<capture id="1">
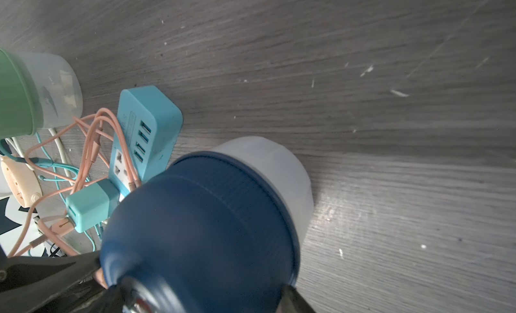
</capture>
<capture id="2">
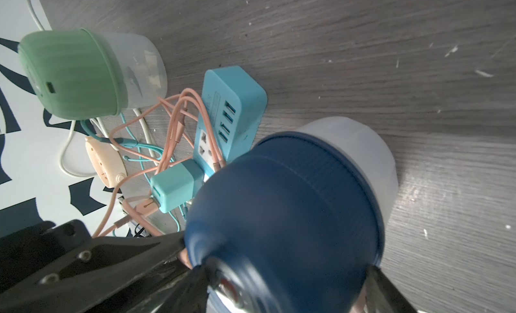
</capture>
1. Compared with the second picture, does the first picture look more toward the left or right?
right
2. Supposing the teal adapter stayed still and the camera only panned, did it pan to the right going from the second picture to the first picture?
yes
